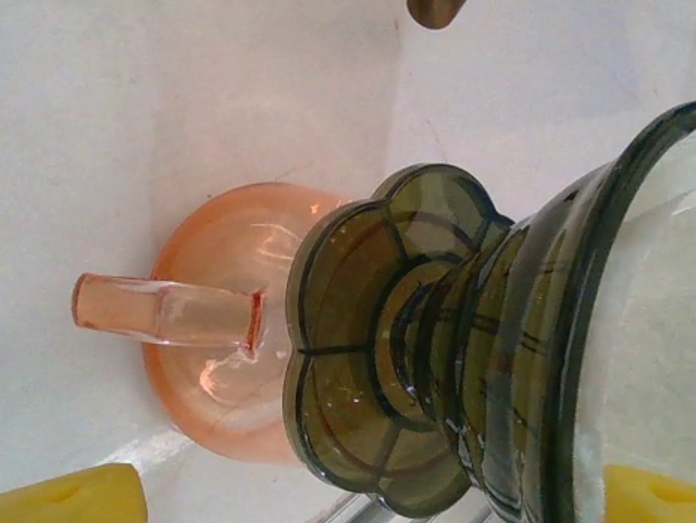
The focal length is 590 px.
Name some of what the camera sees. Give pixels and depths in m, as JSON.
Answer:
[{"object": "dripper", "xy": [474, 350], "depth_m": 0.107}]

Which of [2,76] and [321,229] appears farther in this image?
[2,76]

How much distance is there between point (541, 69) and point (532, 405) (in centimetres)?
31.8

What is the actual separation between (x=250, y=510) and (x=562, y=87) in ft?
0.998

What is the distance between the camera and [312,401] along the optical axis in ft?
0.459

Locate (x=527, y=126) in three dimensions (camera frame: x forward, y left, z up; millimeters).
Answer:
(346, -106, 80)

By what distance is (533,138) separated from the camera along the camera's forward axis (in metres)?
0.351

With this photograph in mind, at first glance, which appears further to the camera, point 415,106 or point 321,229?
point 415,106

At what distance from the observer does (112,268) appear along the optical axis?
7.85 inches

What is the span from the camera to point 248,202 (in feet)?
0.728

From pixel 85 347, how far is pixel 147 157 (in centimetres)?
6.8

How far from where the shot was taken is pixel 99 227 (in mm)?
197

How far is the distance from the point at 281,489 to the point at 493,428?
0.164m

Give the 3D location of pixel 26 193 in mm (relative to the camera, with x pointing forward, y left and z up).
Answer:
(183, 100, 21)

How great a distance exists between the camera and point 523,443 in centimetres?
8.5

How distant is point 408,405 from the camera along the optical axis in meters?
0.156

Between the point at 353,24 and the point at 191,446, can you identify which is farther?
the point at 353,24

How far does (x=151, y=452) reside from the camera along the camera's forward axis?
8.10 inches
